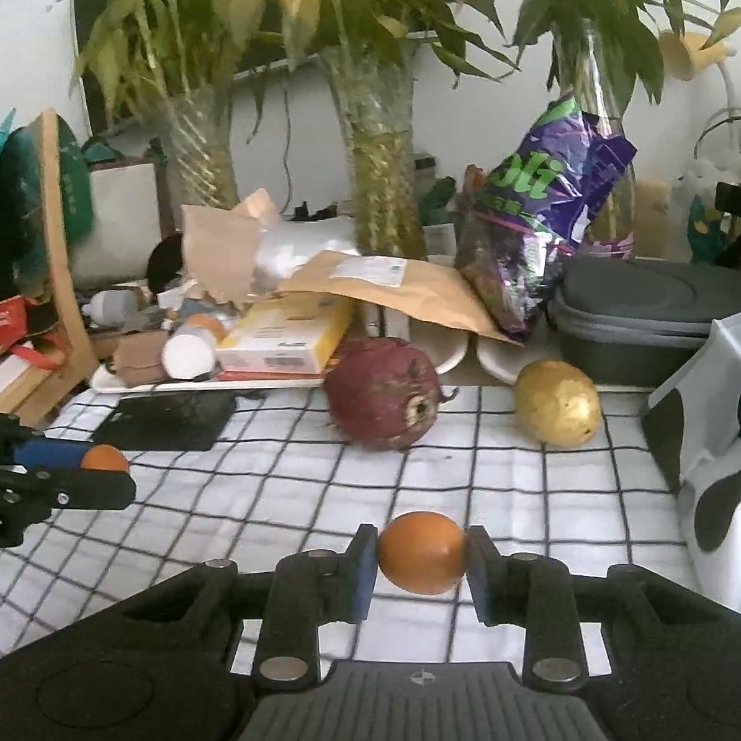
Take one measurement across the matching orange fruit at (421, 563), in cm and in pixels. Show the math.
Physical span ≈ 2.4 cm
Edge pixels: (421, 511), (421, 594)
Apparent span = 594 − 511 = 83 px
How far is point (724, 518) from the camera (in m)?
0.20
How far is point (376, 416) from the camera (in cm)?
28.7
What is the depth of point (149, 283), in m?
0.81
